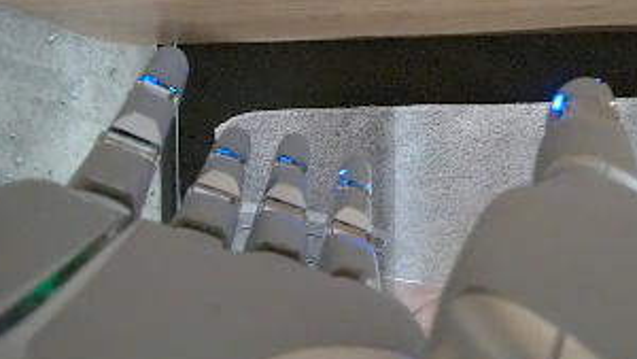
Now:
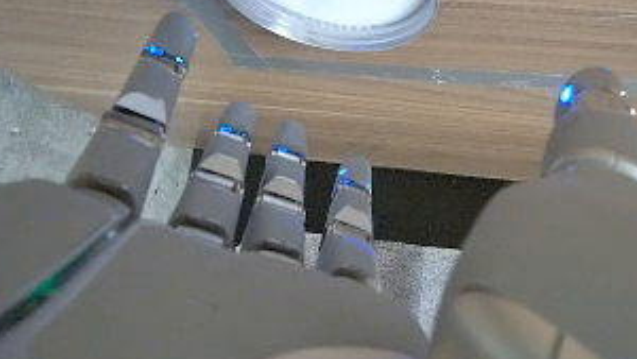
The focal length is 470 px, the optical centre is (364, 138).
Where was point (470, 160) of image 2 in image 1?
[433, 18]
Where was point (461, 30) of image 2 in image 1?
out of view
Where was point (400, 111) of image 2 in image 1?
out of view
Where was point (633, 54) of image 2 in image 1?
out of view
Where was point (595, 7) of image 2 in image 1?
out of view
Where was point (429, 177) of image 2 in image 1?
[395, 42]
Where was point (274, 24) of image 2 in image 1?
out of view
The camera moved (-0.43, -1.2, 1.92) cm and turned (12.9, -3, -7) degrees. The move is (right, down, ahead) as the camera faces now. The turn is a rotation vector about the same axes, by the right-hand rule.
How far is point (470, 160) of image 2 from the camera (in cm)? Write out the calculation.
Match in image 1: (433, 18)
Lens distortion: small, but non-square pixels can throw off triangulation
Estimated depth ≈ 43.6 cm
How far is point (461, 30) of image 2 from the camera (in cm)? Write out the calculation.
Match in image 1: out of view, so can't triangulate
Estimated depth ≈ 21.6 cm
